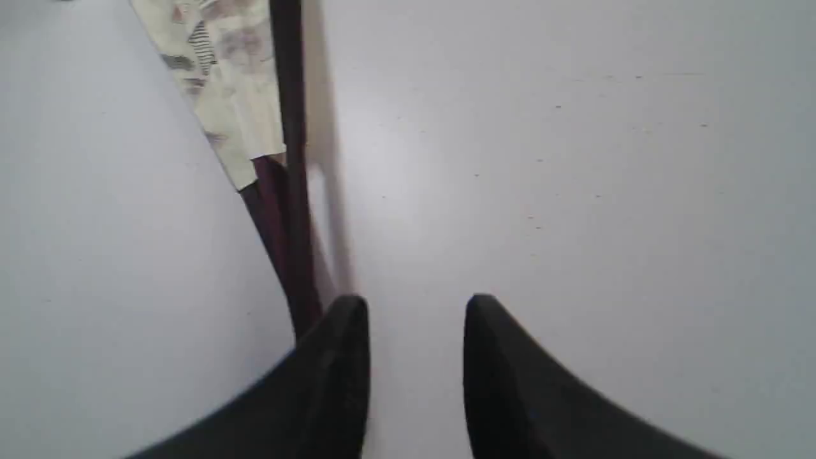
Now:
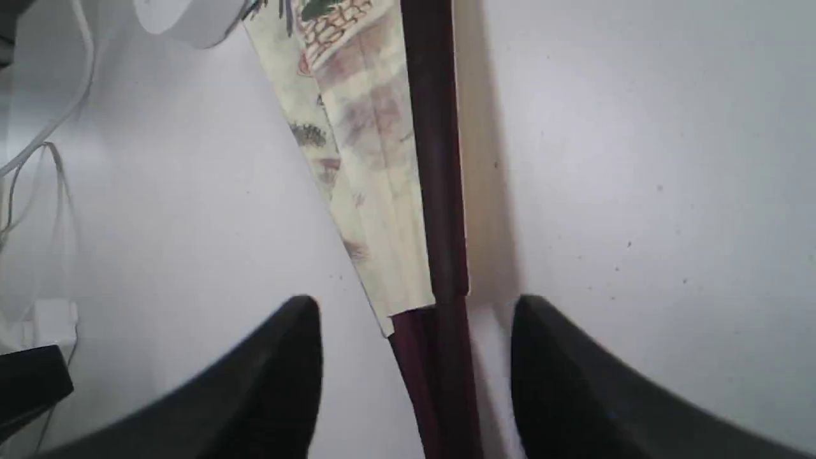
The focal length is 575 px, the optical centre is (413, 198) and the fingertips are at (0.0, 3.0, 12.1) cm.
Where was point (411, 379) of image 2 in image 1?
[264, 208]
